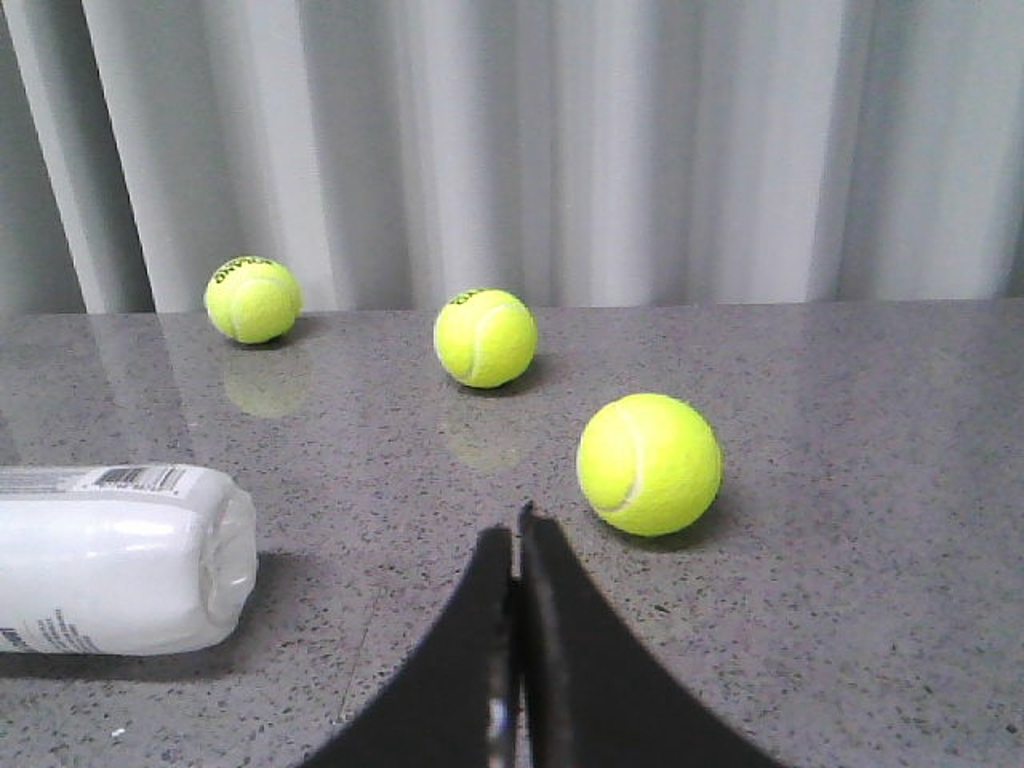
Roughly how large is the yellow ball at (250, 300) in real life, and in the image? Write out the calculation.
Real size: about 7.0 cm
Edges: (205, 300), (301, 300)
Size in the image = 301 - 205 = 96 px
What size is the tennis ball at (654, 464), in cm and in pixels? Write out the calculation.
Real size: about 6.7 cm
Edges: (576, 464), (720, 464)
Size in the image = 720 - 576 = 144 px
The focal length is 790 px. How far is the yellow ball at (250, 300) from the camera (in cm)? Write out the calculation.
Distance = focal length * real size / size in the image = 790 * 7.0 / 96 = 57.6 cm
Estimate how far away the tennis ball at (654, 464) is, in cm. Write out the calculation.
Distance = focal length * real size / size in the image = 790 * 6.7 / 144 = 36.8 cm
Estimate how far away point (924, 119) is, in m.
0.619
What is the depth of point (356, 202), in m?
0.657
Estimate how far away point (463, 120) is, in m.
0.622
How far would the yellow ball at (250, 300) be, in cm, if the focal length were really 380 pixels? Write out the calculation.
Distance = focal length * real size / size in the image = 380 * 7.0 / 96 = 27.7 cm
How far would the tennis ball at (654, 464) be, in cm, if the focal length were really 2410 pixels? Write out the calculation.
Distance = focal length * real size / size in the image = 2410 * 6.7 / 144 = 112.1 cm
